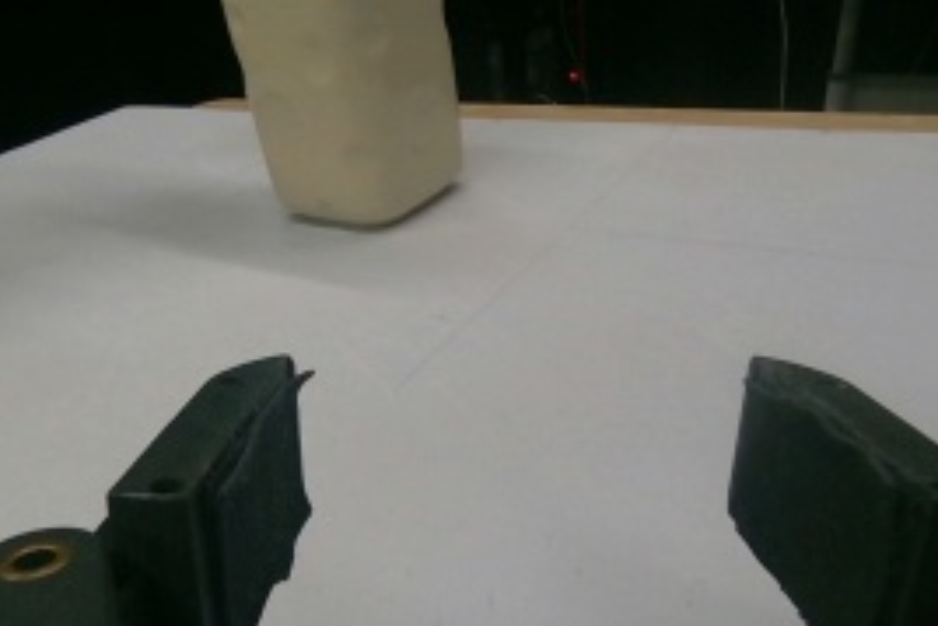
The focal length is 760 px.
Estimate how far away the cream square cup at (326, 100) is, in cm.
35.6
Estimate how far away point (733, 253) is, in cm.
29.7
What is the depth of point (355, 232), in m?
0.367
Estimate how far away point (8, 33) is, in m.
1.097
